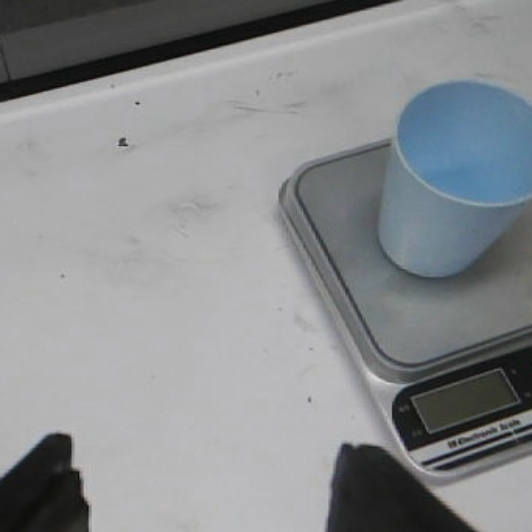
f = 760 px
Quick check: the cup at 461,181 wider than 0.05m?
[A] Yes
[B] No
A
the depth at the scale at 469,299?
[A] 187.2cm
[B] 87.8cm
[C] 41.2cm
C
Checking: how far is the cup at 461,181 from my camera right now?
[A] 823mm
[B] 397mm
B
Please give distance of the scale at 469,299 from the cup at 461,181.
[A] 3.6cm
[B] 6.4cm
B
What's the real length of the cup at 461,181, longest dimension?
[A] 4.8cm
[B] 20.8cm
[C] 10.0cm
C
